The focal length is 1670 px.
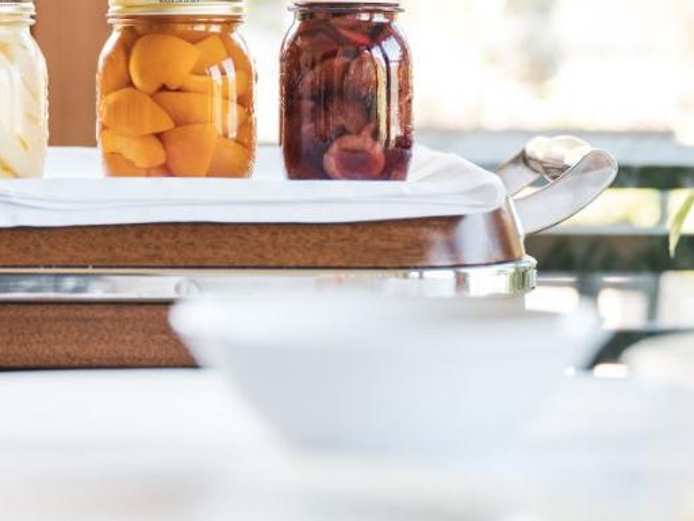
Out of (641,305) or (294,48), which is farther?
(641,305)

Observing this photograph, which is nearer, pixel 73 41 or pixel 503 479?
pixel 503 479

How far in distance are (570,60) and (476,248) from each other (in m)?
0.78

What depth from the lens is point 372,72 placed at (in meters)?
1.18

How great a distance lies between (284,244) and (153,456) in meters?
0.58

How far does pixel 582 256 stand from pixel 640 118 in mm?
169

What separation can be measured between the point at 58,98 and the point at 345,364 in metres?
1.23

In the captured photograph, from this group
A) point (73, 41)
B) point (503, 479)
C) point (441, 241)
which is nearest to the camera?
point (503, 479)

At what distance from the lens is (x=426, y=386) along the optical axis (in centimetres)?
50

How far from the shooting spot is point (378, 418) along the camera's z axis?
1.67ft

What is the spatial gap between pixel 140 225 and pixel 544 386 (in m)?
0.60

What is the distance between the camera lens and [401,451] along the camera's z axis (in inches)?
20.3

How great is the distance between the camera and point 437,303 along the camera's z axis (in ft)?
1.81

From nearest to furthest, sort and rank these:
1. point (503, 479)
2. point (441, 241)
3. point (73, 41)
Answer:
point (503, 479) → point (441, 241) → point (73, 41)

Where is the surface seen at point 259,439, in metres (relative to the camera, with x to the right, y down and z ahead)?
(-0.03, 0.06, 0.56)

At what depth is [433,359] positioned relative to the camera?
0.50m

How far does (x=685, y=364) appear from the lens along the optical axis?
0.35m

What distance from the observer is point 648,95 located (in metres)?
1.84

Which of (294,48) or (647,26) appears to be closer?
(294,48)

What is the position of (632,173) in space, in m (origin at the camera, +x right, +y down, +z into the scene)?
(0.31, -0.09, 1.82)

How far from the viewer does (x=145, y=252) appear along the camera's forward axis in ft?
3.59

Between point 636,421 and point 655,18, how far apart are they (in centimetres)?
131

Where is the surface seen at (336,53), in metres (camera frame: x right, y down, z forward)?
(-0.01, -0.15, 1.18)
